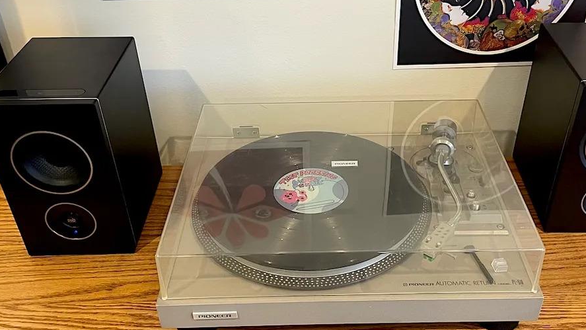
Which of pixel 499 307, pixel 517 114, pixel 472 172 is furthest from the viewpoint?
pixel 517 114

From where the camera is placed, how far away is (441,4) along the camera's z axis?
1.08m

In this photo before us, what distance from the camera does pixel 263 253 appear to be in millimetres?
872

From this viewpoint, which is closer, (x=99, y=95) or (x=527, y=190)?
(x=99, y=95)

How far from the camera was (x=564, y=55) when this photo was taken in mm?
952

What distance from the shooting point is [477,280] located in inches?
34.2

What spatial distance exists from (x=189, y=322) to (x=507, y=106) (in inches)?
28.4

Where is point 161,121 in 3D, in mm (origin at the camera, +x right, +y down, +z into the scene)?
(-253, -84, 1234)

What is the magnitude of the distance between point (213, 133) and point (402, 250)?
0.42 m

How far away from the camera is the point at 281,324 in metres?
0.89

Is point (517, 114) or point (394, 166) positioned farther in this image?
point (517, 114)

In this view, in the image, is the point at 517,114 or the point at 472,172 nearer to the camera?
the point at 472,172

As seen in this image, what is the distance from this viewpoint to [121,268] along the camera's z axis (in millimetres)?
1016

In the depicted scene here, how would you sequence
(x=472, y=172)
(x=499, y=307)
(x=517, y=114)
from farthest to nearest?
(x=517, y=114) → (x=472, y=172) → (x=499, y=307)

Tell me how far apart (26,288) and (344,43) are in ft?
2.18

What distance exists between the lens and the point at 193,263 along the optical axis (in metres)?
0.89

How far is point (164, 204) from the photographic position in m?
1.15

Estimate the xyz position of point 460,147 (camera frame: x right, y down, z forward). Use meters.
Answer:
(0.29, -0.03, 1.06)

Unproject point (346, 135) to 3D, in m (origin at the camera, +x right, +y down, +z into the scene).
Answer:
(0.09, -0.05, 1.10)

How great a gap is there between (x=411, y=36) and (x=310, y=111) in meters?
0.22

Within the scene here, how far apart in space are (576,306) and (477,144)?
12.0 inches

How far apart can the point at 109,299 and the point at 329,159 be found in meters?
0.40

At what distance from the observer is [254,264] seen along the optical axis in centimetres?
88
